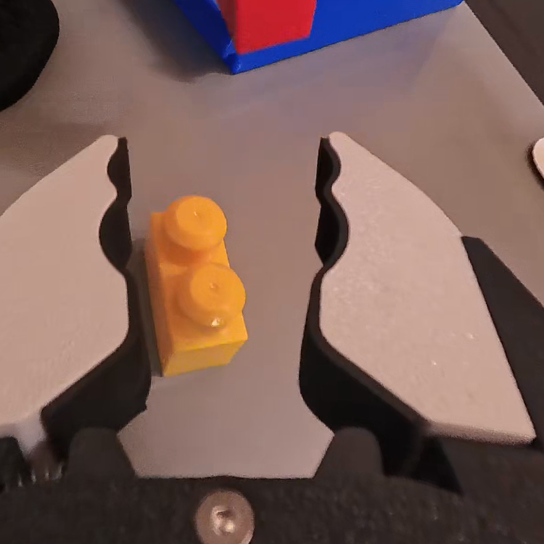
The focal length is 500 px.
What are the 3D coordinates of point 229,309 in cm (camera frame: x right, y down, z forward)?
(-1.7, 1.2, 19.4)

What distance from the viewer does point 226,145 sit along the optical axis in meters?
0.298

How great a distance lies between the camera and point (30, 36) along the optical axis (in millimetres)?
269

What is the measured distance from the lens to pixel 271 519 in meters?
0.056

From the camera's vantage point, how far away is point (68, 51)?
0.293m

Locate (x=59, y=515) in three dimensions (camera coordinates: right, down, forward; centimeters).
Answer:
(-2.2, 2.3, 5.4)

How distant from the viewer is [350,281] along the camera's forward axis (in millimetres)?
86

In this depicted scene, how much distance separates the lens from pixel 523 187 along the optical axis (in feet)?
1.174

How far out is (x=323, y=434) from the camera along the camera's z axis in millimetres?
247

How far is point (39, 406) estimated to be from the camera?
0.215 feet

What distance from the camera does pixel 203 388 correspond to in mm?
237

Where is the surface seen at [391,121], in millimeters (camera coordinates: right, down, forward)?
(84, -110, 351)
